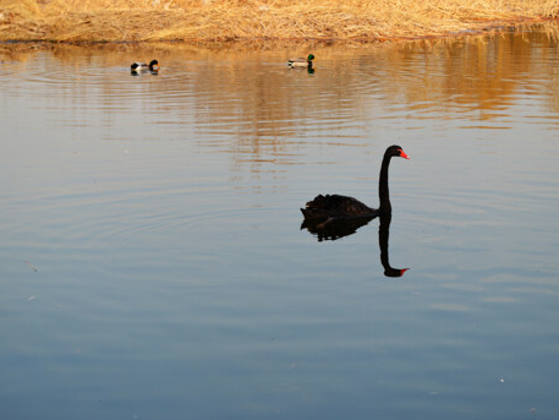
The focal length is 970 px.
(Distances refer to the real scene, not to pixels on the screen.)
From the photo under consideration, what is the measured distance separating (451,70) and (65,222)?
18547 millimetres

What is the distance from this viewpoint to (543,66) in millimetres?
28392

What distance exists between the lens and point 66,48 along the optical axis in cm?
3850

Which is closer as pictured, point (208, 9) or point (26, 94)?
point (26, 94)

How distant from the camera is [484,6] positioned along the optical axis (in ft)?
158

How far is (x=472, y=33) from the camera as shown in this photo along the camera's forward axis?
141 feet

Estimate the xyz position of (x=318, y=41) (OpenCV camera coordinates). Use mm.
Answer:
(1632, -7036, 40397)

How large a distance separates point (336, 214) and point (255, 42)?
29.7 metres

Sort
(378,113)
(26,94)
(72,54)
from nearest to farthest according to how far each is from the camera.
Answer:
(378,113) → (26,94) → (72,54)

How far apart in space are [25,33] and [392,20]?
15.8m

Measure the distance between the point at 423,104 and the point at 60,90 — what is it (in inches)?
366

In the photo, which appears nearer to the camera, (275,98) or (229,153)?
(229,153)

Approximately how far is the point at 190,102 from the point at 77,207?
10.4 metres

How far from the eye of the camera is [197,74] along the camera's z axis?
27.9 meters

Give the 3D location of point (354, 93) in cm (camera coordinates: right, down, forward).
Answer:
(179, -279, 2321)

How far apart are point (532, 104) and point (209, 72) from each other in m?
10.5

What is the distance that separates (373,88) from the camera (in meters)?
24.0

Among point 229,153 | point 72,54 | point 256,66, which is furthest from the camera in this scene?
point 72,54

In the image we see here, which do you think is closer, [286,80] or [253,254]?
[253,254]

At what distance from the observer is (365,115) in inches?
777

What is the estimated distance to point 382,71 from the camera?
27.8 metres

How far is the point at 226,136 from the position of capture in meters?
17.3

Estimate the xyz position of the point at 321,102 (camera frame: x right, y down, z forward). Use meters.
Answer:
(0.94, -2.44, 21.93)
